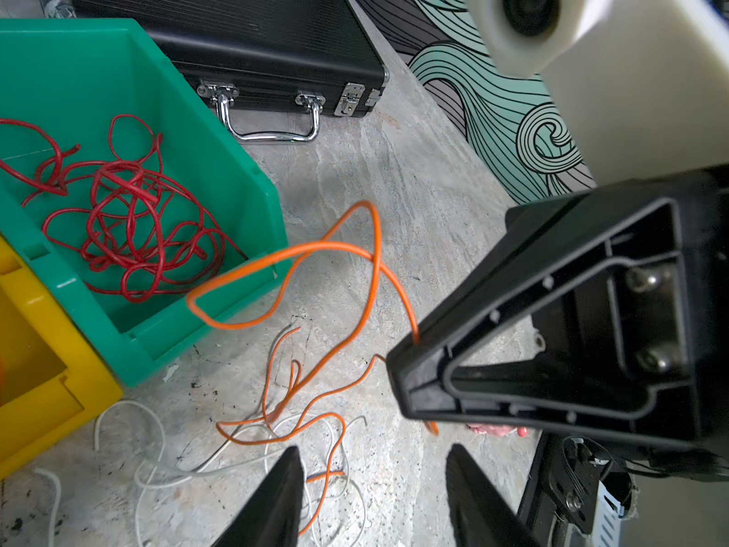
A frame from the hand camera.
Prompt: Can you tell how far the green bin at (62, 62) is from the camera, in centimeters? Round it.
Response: About 19 centimeters.

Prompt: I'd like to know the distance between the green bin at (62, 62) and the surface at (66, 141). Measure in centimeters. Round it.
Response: About 5 centimeters.

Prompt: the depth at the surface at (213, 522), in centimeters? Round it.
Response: About 18 centimeters.

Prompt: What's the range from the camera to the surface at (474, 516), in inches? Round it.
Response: About 3 inches.

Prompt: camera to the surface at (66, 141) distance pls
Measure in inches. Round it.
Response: About 9 inches.

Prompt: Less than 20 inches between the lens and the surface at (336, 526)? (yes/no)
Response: Yes.

